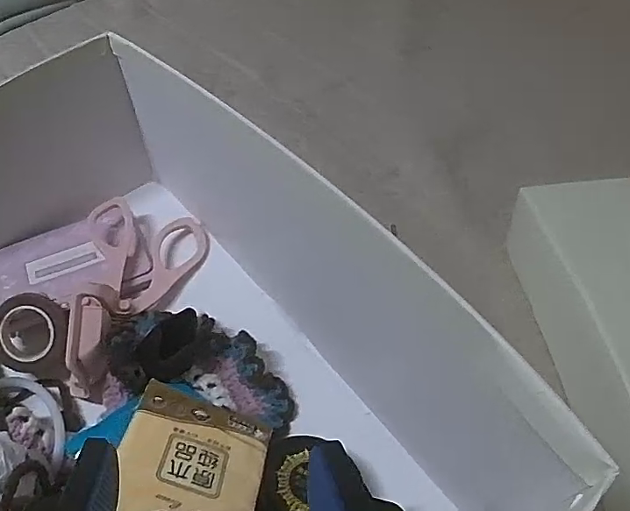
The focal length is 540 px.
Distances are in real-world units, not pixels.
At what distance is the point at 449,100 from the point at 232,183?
0.268 metres

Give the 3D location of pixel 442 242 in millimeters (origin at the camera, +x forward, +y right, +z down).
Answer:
(342, 82, -9)

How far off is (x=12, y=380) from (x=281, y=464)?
0.150 metres

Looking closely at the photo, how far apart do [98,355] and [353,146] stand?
0.797 ft

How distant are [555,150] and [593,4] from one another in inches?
13.73

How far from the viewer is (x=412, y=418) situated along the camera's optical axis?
217 millimetres

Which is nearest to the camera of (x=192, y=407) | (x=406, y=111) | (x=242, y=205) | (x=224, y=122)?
(x=192, y=407)

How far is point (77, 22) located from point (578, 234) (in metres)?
0.573

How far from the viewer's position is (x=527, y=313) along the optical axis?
0.311 meters

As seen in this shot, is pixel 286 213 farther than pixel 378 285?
Yes

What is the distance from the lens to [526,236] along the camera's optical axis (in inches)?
12.33

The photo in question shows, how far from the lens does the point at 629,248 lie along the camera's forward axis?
28.3 cm

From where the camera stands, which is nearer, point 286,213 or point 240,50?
point 286,213

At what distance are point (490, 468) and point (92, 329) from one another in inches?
7.38

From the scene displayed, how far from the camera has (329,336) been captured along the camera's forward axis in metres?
0.248

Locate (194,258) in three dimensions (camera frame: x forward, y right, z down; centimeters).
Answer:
(30.4, -6.8, 0.1)

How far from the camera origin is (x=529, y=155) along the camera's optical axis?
0.404m

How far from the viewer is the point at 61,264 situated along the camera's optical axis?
291 millimetres

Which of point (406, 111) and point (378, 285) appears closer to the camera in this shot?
point (378, 285)

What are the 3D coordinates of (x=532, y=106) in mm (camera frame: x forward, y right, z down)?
(446, 197, -134)

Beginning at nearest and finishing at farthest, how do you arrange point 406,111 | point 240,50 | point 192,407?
point 192,407 → point 406,111 → point 240,50

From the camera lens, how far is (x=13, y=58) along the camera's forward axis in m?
0.518

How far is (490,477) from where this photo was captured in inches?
7.20
